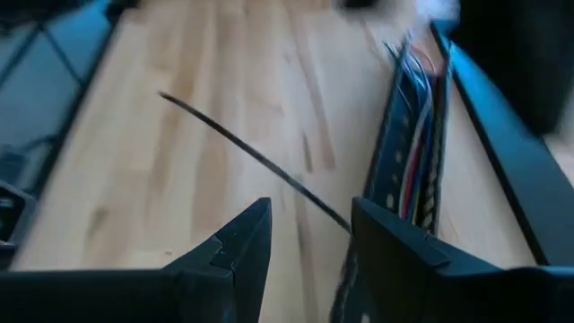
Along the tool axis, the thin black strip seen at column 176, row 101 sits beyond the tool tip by 24.5 centimetres.
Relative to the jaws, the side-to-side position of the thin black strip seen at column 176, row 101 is 13.9 centimetres left.
